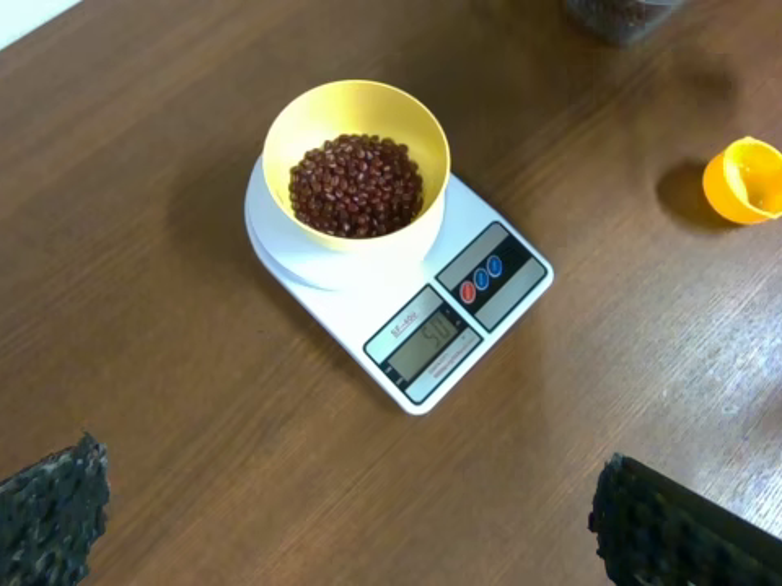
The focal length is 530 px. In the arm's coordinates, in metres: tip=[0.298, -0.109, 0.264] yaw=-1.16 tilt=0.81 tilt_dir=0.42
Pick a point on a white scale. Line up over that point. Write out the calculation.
White scale: pixel (417, 314)
Going straight down, the gripper lands at: (363, 487)
Error right in the picture ≈ 0.038 m
Error up in the picture ≈ 0.114 m
Picture right, in the arm's axes = (cos(yaw), sin(yaw)) = (cos(-1.16), sin(-1.16)) = (0.399, -0.917)
Picture up, in the arm's axes = (-sin(yaw), cos(yaw)) = (0.917, 0.399)
Move = error right × picture right + error up × picture up = 0.038 × (0.399, -0.917) + 0.114 × (0.917, 0.399) = (0.120, 0.011) m
New position = tip + move = (0.298, -0.109) + (0.120, 0.011) = (0.418, -0.098) m
Distance to move = √(0.120² + 0.011²) = 0.121 m
Lined up to begin with (within 0.02 m)? 0.121 ≥ 0.02, so no
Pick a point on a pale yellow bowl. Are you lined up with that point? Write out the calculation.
Pale yellow bowl: pixel (352, 106)
Going straight down, the gripper lands at: (363, 487)
Error right in the picture ≈ -0.008 m
Error up in the picture ≈ 0.251 m
Picture right, in the arm's axes = (cos(yaw), sin(yaw)) = (cos(-1.16), sin(-1.16)) = (0.399, -0.917)
Picture up, in the arm's axes = (-sin(yaw), cos(yaw)) = (0.917, 0.399)
Move = error right × picture right + error up × picture up = -0.008 × (0.399, -0.917) + 0.251 × (0.917, 0.399) = (0.227, 0.107) m
New position = tip + move = (0.298, -0.109) + (0.227, 0.107) = (0.525, -0.002) m
Distance to move = √(0.227² + 0.107²) = 0.251 m
Lined up (within 0.02 m)? 0.251 ≥ 0.02, so no
